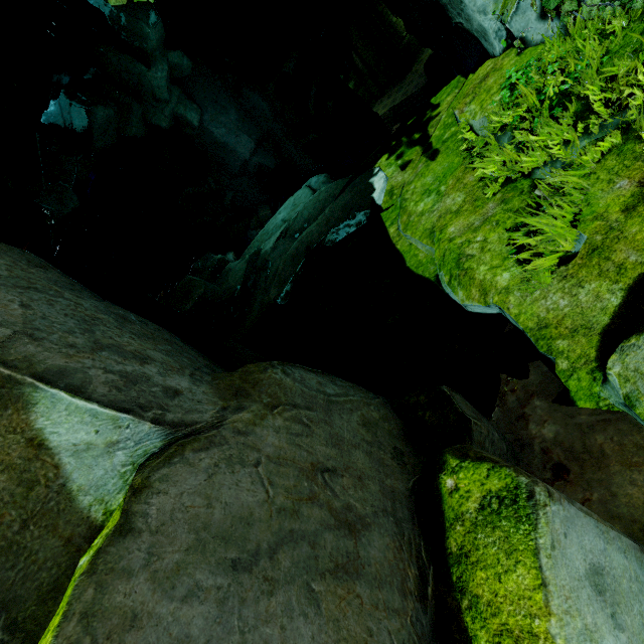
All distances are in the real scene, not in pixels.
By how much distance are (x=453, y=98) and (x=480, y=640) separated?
30.6 feet

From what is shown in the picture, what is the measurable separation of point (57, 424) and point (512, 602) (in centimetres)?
210

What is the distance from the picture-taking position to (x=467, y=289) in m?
3.97

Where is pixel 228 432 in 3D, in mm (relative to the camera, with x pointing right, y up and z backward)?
(-522, -618, -1807)

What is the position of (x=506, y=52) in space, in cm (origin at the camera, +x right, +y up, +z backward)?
(262, 381, -456)

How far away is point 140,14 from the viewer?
1359 centimetres

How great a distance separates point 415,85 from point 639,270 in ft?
103

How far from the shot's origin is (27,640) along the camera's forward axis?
3.96 feet

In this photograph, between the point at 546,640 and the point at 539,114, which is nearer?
the point at 546,640

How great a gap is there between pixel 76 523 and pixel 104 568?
0.43 meters

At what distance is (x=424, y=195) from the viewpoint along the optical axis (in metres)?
5.98

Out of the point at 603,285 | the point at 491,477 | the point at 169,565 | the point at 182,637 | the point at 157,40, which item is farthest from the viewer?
the point at 157,40

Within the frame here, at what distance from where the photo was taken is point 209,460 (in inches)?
62.8

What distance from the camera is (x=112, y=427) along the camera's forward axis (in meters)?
1.50

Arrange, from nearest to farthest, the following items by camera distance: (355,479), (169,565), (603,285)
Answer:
(169,565)
(355,479)
(603,285)

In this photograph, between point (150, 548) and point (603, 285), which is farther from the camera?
point (603, 285)

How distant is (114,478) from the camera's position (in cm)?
145

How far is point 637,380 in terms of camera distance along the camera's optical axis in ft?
6.95

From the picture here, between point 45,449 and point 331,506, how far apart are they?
1.39 m

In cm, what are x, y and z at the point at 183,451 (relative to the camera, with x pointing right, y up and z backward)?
(-68, -63, -157)

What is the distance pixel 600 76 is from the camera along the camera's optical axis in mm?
3000

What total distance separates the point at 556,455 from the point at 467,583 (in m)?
1.62

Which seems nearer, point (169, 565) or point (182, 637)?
point (182, 637)
